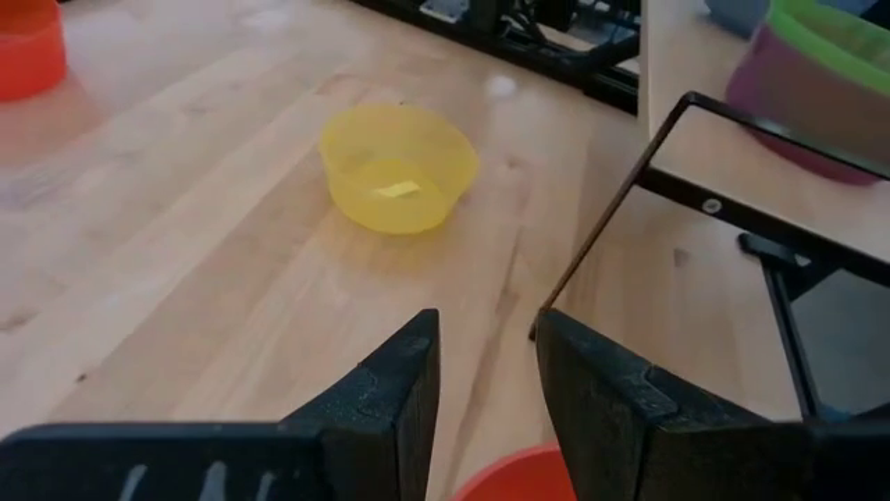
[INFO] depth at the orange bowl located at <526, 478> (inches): 7.3
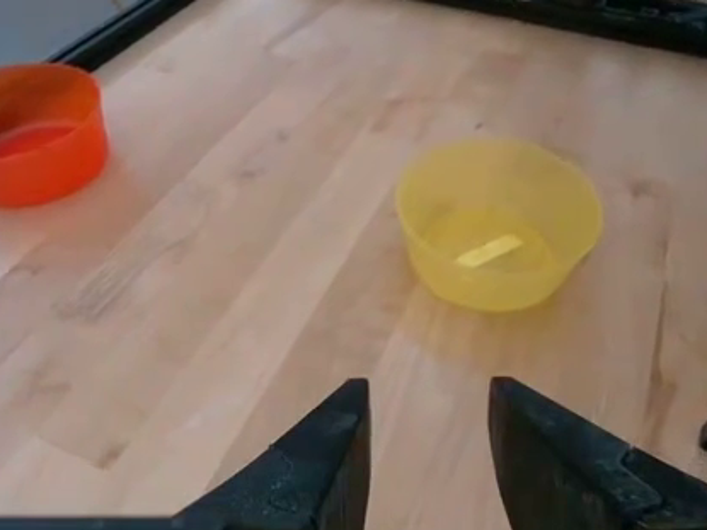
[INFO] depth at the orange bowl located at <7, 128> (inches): 16.1
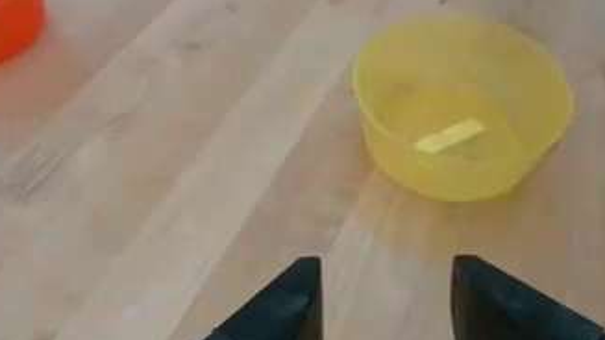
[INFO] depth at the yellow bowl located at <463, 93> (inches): 14.7
